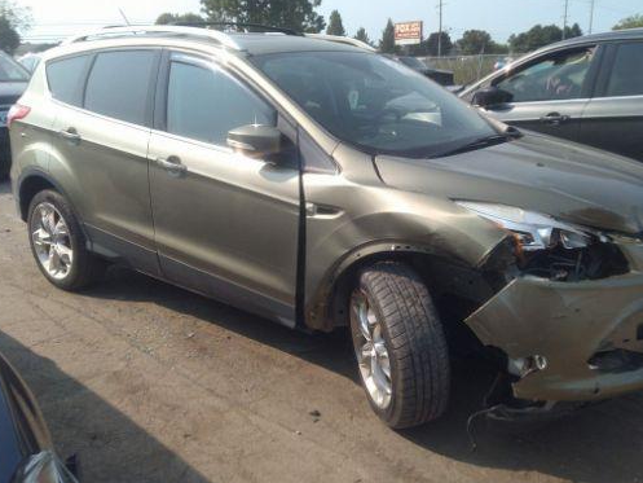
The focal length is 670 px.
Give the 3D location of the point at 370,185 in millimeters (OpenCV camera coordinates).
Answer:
(228, -257, 3084)

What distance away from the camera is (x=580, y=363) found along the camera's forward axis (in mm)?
2656

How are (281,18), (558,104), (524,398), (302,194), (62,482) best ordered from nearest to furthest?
(62,482), (524,398), (302,194), (558,104), (281,18)

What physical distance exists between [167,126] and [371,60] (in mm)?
1363

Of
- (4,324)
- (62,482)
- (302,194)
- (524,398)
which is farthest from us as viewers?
(4,324)

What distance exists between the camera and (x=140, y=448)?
3.14 m

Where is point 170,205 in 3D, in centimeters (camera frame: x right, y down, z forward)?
(-88, -21, 395)

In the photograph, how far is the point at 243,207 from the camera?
3551mm

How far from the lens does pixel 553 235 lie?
2689 mm

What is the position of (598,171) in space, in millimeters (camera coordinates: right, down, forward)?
(1347, -340, 3198)

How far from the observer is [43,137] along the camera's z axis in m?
4.84

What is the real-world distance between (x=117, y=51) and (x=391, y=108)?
1.95m

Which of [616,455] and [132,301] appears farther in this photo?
[132,301]

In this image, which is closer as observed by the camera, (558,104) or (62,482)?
(62,482)

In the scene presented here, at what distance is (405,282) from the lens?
2.97 meters

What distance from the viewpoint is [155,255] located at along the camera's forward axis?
4183 mm

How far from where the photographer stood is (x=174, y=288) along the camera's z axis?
5.08m

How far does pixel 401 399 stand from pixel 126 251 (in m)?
2.25

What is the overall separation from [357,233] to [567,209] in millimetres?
931

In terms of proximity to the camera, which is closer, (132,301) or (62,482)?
(62,482)

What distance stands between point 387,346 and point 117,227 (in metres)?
2.21

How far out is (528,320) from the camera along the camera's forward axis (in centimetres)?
263

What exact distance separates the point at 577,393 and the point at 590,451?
50cm
